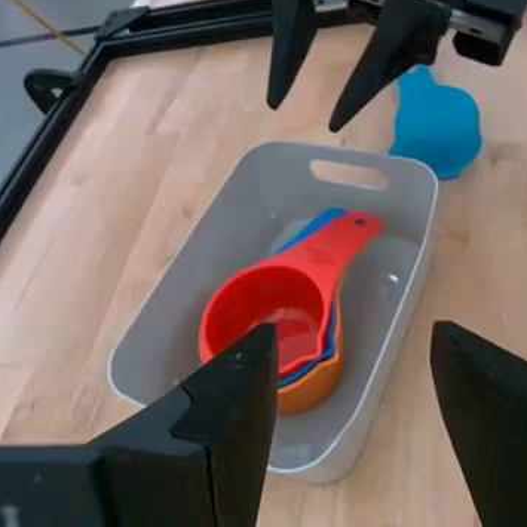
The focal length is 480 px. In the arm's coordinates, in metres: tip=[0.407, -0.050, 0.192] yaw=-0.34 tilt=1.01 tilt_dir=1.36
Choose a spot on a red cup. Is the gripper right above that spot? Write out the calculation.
Red cup: pixel (264, 311)
Spot straight below the gripper: (403, 511)
Gap right in the picture ~ -0.075 m
Gap up in the picture ~ 0.117 m
Picture right, in the arm's axes = (cos(yaw), sin(yaw)) = (cos(-0.34), sin(-0.34)) = (0.943, -0.333)
Picture up, in the arm's axes = (-sin(yaw), cos(yaw)) = (0.333, 0.943)
Move = gap right * picture right + gap up * picture up = -0.075 * (0.943, -0.333) + 0.117 * (0.333, 0.943) = (-0.032, 0.135) m
Goal = tip + move = (0.407, -0.050) + (-0.032, 0.135) = (0.375, 0.085) m
Length of the move = sqrt((-0.032)**2 + 0.135**2) = 0.139 m
Lined up (within 0.02 m)? 0.139 >= 0.02, so no
